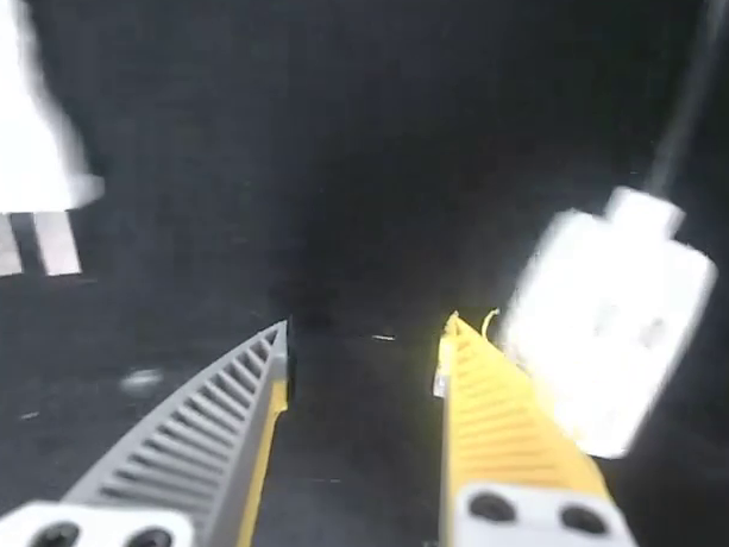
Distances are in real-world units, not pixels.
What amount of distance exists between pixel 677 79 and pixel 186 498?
0.402ft

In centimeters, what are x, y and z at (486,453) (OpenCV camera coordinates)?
(2.0, 2.9, 9.0)

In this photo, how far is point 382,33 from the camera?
0.110m

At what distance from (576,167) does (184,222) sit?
0.290ft

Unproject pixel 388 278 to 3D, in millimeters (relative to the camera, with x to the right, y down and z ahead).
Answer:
(6, 1, 128)

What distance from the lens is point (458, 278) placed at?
129 millimetres

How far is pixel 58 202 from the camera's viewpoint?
0.116 m

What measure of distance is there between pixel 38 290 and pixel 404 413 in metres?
0.094

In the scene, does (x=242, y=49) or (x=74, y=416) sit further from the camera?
(x=74, y=416)

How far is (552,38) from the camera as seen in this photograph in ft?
0.366

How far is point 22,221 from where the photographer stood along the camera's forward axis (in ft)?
0.397

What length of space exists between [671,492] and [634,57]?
0.116 m

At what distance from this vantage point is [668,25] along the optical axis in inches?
4.38

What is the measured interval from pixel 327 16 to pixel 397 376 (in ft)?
0.278

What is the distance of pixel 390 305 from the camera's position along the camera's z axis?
130 mm

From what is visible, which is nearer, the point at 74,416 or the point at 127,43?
the point at 127,43

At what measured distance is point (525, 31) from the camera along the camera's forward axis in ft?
0.364

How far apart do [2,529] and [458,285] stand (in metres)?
0.096

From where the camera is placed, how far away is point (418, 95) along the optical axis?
0.114m

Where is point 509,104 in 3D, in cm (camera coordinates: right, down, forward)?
(3.1, -3.6, 11.5)
